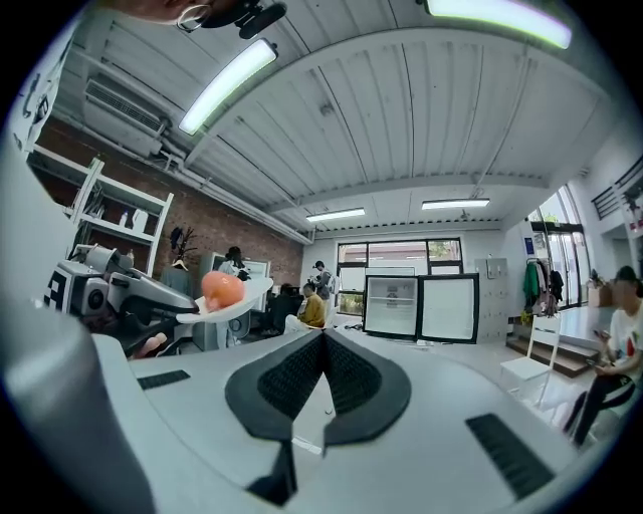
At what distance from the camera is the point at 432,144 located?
1.428 m

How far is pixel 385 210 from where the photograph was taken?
10.500 feet

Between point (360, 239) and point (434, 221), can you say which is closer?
point (434, 221)

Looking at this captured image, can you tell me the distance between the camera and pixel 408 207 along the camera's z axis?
2.958 m

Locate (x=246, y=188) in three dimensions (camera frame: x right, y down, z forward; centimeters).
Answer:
(-153.7, -134.6, 273.6)

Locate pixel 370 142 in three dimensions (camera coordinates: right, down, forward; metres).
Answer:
(0.602, -1.434, 1.623)

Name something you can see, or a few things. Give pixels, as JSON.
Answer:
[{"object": "plate", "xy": [234, 309]}]

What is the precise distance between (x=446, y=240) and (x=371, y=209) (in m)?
2.474

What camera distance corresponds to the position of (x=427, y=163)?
174.4 centimetres

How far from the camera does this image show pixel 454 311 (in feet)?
2.499

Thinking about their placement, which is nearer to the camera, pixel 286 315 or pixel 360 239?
pixel 286 315

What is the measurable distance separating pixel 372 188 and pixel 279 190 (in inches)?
65.77

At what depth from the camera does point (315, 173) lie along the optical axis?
7.511ft

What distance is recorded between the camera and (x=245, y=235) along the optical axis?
119.79 inches

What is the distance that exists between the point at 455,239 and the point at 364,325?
4.219 metres

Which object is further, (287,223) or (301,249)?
(301,249)

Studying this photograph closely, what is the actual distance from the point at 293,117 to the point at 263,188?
162.3 centimetres

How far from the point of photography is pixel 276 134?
62.64 inches
